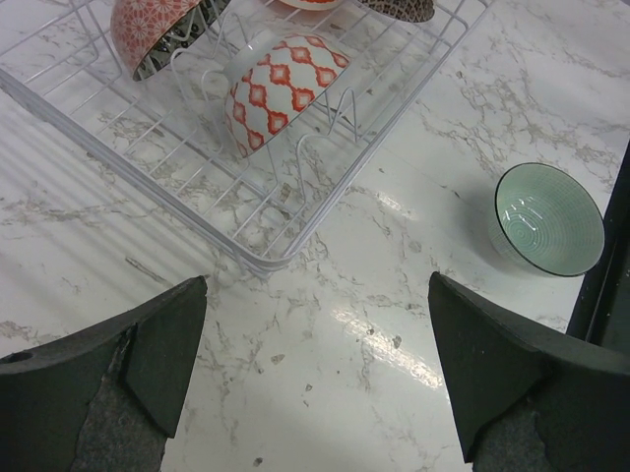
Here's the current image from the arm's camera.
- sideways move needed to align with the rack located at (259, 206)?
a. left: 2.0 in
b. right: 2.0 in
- a. left: 2.0 in
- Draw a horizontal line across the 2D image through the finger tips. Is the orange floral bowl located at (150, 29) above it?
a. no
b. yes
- b. yes
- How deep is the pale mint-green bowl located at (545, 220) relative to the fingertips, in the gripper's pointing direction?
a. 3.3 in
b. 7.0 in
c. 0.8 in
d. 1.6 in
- b. 7.0 in
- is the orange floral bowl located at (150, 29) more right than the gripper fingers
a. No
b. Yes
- a. No
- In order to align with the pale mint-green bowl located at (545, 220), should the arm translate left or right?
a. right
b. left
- a. right
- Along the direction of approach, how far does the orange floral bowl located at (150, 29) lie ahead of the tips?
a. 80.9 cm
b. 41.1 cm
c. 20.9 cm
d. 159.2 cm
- c. 20.9 cm
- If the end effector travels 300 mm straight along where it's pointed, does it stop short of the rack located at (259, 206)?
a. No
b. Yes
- a. No
